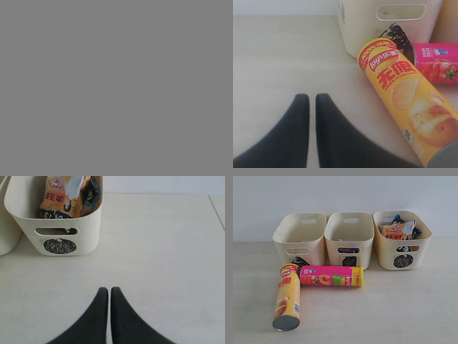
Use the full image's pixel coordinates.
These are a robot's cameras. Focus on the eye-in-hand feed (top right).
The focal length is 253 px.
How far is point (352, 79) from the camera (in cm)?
45.7
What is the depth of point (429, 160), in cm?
26.7
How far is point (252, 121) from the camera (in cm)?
37.4
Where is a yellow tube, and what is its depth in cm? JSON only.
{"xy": [414, 113], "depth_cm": 30.4}
